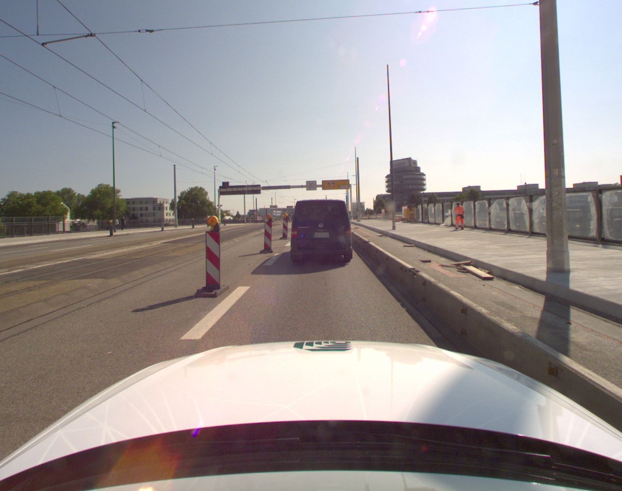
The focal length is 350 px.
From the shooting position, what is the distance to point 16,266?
1048cm

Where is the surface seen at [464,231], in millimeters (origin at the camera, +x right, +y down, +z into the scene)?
(8553, -793, 19329)

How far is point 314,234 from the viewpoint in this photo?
1001cm

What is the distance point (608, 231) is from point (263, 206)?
1217 centimetres

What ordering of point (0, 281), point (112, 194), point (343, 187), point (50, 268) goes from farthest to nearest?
point (343, 187)
point (112, 194)
point (50, 268)
point (0, 281)

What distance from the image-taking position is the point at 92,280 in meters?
7.50

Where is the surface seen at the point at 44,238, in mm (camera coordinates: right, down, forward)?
(-22891, -669, 30521)

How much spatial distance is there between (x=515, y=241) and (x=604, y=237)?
2678 mm

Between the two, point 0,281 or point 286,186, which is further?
point 286,186

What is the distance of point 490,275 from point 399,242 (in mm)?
10128

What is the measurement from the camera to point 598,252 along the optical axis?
958 cm

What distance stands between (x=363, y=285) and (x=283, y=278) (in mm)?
1987

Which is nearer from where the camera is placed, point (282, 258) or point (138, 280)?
point (138, 280)

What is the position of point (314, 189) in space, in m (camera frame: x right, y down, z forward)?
(0.71, -11.83, 73.63)

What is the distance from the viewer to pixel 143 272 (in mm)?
8833

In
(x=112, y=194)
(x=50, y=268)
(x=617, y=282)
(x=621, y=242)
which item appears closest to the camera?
(x=617, y=282)

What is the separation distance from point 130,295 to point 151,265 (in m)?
2.86

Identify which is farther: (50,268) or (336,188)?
(336,188)

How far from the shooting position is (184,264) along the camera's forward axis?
421 inches

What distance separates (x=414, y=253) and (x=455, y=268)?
8.68 feet

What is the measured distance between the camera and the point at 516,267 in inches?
323

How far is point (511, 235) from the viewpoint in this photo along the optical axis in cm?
1571

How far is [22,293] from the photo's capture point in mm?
6376
